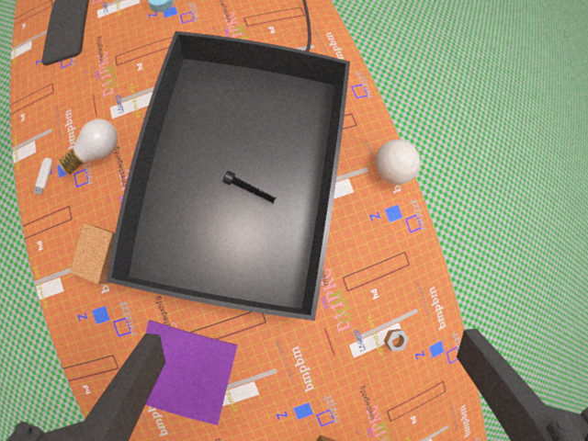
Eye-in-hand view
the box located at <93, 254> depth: 332 millimetres
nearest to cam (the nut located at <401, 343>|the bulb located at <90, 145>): the bulb
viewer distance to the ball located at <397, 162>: 383 millimetres
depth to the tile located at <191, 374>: 364 millimetres
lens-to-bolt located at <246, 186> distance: 393 millimetres
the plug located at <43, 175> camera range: 361 millimetres
